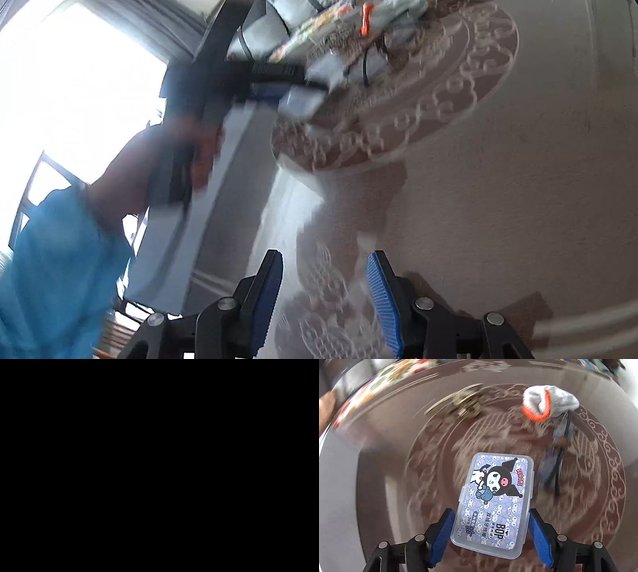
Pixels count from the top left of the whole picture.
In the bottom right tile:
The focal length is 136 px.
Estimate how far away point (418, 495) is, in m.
0.153
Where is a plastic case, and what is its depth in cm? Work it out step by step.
Pixel: (493, 503)
Edges: (460, 494), (529, 511)
Size in pixels = sqrt((529 - 460)^2 + (511 - 494)^2) = 71 px
Real size: about 6.0 cm
Depth = focal length * real size / size in pixels = 136 * 6.0 / 71 = 11.5 cm
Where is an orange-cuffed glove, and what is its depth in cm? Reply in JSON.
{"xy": [550, 401], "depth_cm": 13.8}
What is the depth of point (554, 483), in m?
0.154
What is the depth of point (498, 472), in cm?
11.7
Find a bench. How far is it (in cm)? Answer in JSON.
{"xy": [383, 460], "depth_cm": 17.3}
